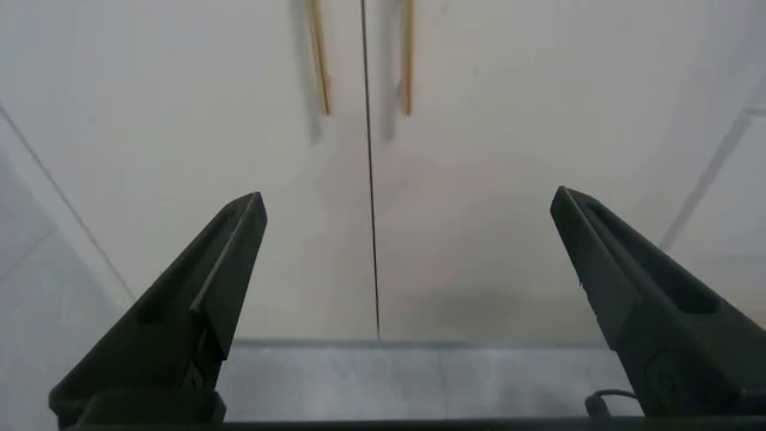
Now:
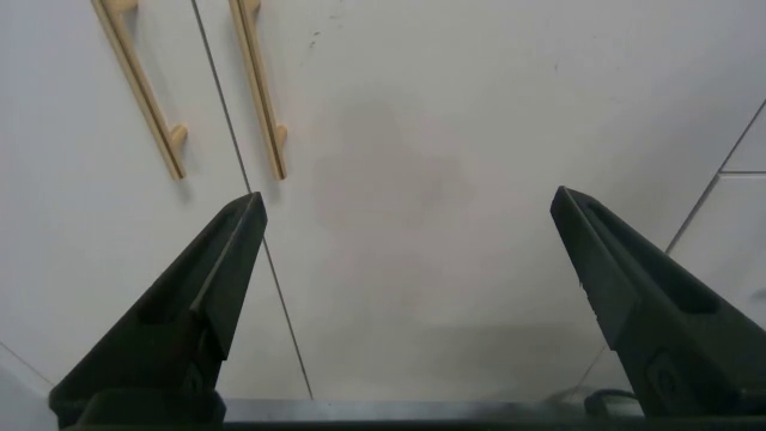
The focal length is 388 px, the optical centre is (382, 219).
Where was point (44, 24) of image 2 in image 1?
out of view
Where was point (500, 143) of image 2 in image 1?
[571, 91]
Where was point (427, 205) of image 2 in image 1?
[510, 142]
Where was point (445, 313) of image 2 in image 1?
[507, 242]
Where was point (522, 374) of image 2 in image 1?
[560, 305]
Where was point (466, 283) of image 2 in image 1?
[528, 213]
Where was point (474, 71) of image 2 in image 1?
[561, 35]
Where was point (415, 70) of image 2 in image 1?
[520, 33]
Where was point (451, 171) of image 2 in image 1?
[532, 114]
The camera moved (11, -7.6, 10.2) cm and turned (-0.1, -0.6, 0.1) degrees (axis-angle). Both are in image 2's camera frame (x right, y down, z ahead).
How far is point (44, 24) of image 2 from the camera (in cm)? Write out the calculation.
Same point in image 1: out of view, so can't triangulate
Depth by eye ≈ 23.3 cm
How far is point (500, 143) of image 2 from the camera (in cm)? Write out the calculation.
Same point in image 1: (571, 91)
Lens distortion: small
Without the rotation = (571, 91) rotated by (0.1, 0.6, -0.1) degrees = (576, 89)
Shift in x = 576 - 500 = 76 px
Pixels from centre = 576 - 382 = 194 px
Depth = (focal length × move right - pixels from centre × move ahead) / shift = (388 × 11 - 194 × 10.2) / 76 = (4268 - 1978.8) / 76 = 2289.2 / 76 = 30.1 cm
